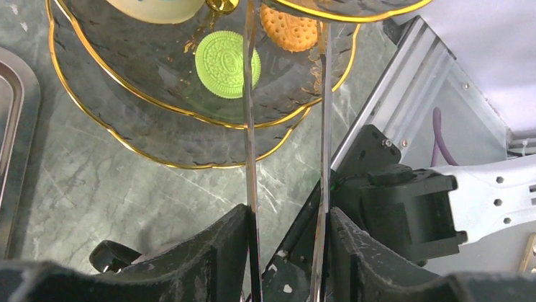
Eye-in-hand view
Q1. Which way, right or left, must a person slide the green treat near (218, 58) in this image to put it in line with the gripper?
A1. right

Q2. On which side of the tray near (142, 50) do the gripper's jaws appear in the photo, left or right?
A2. right

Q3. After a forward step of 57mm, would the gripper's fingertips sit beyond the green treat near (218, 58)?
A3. no

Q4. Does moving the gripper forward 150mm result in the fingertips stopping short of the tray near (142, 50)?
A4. no

